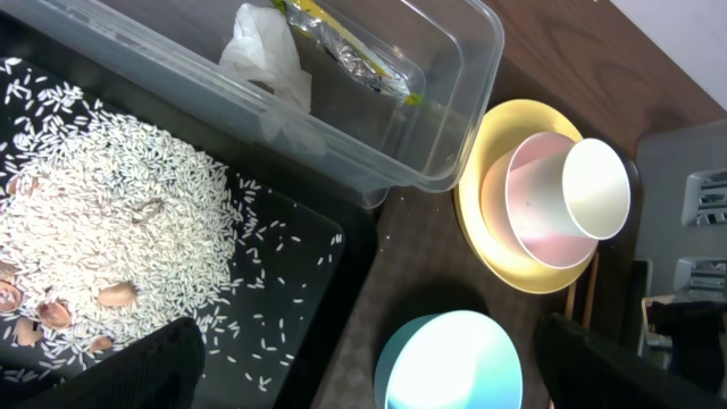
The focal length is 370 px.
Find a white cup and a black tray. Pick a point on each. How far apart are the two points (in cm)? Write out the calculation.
White cup: pixel (569, 191), depth ≈ 29.0 cm
Black tray: pixel (326, 216), depth ≈ 28.7 cm
Offset across the image ≈ 19.2 cm
Depth offset = 29.0 − 28.7 = 0.3 cm
Straight-line distance = √(offset across the image² + depth offset²) = √(19.2² + 0.3²) = 19.2 cm
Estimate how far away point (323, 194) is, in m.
0.281
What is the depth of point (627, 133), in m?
0.452
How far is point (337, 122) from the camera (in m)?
0.289
